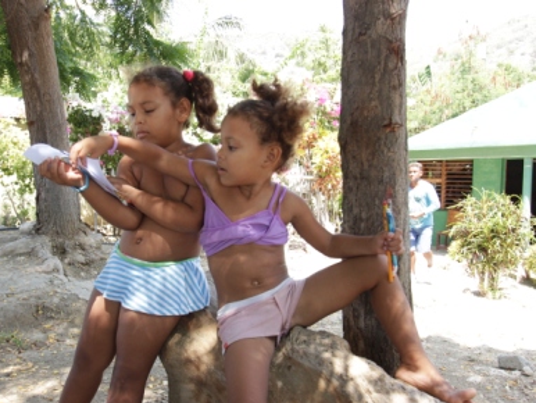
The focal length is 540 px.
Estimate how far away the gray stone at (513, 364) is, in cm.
437.1
